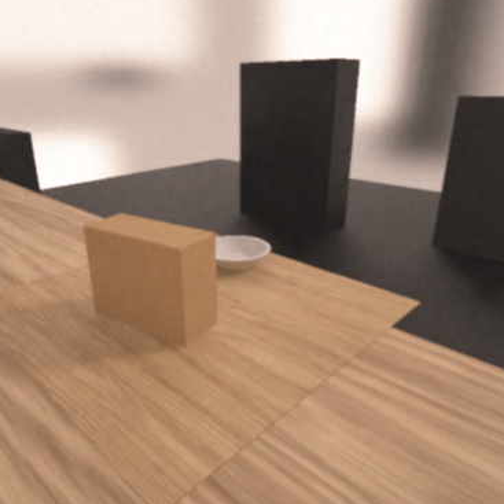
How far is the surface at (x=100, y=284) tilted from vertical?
Approximately 0°
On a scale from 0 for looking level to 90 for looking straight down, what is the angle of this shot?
Approximately 21°
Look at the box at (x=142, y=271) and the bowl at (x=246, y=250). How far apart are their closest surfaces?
Approximately 0.10 meters
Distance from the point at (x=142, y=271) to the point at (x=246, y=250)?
Approximately 0.24 meters
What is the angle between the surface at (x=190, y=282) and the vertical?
Approximately 0°
